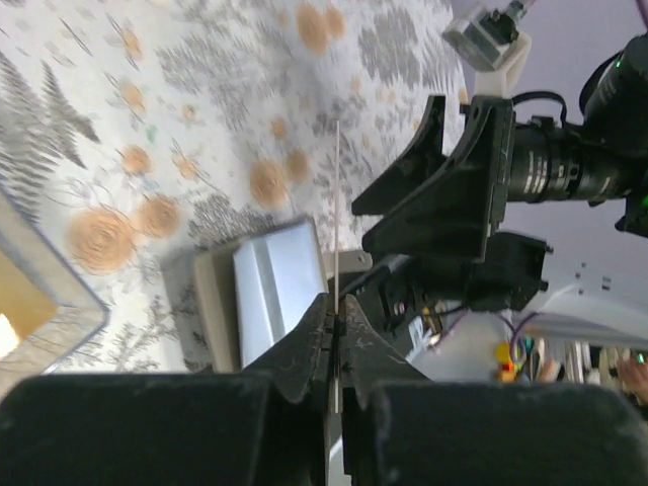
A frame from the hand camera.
The camera is separated from the point at (57, 367) by 25.3 centimetres.
The camera is separated from the point at (594, 229) by 70.7 centimetres.
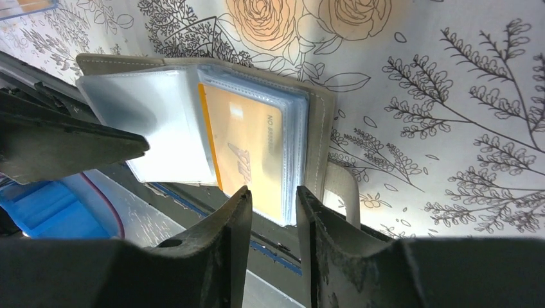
The camera is separated from the point at (261, 204) by 18.2 centimetres.
The camera is separated from the point at (231, 95) by 14.2 centimetres.
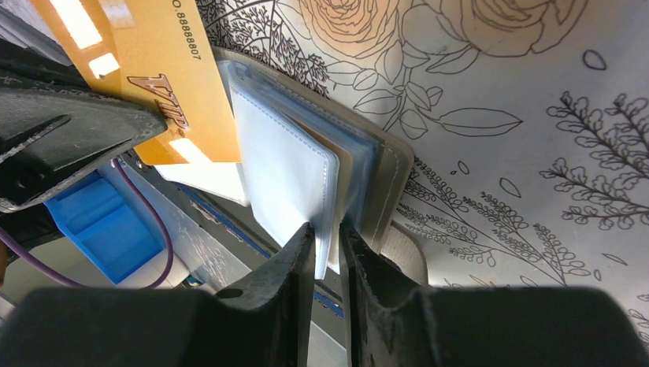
The camera is separated from the point at (268, 38) by 12.0 centimetres.
The camera is separated from the point at (451, 254) by 12.3 centimetres.
